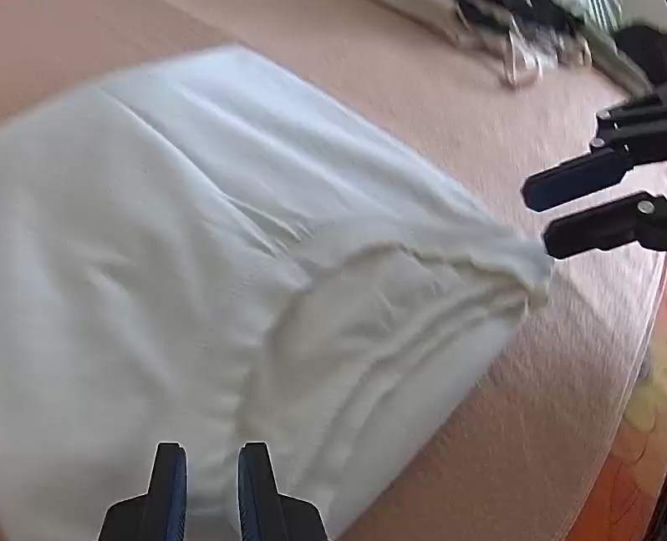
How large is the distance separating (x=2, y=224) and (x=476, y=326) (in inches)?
6.77

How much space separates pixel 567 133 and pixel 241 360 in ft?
1.153

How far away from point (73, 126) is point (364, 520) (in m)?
0.181

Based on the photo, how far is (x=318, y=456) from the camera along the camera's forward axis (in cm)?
13.3

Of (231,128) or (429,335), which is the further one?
(231,128)

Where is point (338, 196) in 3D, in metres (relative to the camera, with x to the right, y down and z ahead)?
(0.003, -0.029, 0.201)

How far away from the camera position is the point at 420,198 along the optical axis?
0.708ft

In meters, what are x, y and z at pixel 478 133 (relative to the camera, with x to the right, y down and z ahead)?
(0.098, -0.090, 0.320)

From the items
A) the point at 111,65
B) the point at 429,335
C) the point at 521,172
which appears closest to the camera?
the point at 429,335

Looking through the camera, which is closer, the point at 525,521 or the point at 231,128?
the point at 525,521

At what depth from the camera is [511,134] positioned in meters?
0.336

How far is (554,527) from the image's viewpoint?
0.160 m

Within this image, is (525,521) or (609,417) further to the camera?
(609,417)

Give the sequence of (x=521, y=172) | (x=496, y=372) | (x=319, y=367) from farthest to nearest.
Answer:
(x=521, y=172) > (x=496, y=372) > (x=319, y=367)

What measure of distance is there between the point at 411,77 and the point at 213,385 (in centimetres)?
28.6

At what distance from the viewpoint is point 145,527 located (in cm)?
7.3

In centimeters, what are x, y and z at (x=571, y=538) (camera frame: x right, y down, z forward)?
(9.6, 9.4, 16.0)

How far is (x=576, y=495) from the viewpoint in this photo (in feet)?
0.563

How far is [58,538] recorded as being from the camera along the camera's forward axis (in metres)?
0.099

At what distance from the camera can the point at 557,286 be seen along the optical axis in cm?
24.2

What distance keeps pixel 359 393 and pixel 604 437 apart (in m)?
0.126

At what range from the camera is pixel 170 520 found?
0.076 meters

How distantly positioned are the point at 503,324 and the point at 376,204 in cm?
6.8
